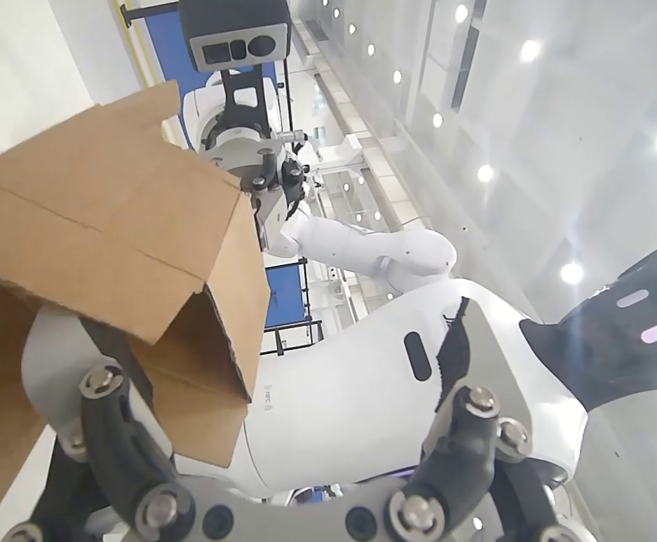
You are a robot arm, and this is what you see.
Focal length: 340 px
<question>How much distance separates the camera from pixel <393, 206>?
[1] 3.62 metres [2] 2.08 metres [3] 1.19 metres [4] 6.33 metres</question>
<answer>[4] 6.33 metres</answer>
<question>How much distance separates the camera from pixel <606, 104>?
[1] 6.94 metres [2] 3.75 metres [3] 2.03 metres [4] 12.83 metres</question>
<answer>[2] 3.75 metres</answer>
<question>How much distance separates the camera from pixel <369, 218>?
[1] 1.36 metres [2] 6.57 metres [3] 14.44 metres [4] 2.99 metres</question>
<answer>[2] 6.57 metres</answer>
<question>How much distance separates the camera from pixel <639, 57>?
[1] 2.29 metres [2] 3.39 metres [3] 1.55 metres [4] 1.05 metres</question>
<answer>[2] 3.39 metres</answer>
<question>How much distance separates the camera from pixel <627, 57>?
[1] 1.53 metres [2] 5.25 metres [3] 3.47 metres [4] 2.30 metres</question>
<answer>[3] 3.47 metres</answer>
